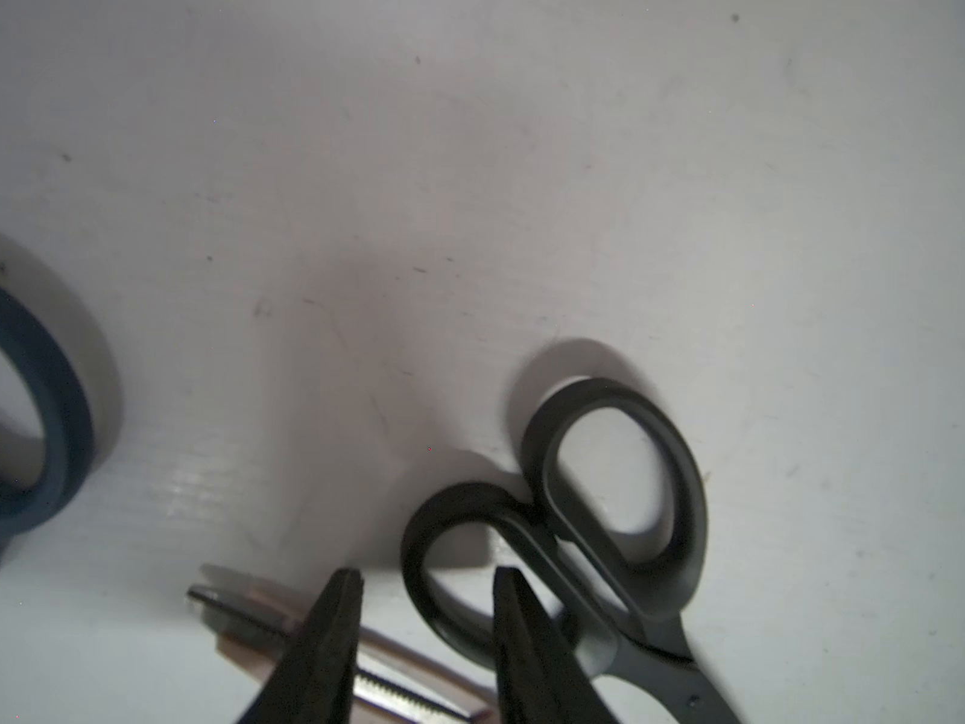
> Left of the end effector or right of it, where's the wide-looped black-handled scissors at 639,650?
right
